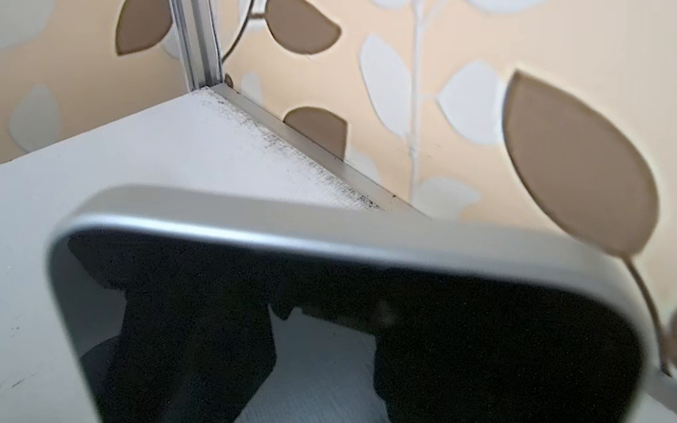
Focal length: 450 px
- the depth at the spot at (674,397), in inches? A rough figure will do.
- ~10 in.
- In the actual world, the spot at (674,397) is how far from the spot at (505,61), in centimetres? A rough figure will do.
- ~20 cm.
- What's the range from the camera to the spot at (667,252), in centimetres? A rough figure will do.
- ~24 cm.
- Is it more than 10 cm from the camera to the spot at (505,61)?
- Yes.
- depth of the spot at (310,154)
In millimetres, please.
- ~435 mm.
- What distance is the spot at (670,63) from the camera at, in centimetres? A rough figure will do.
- ~20 cm.
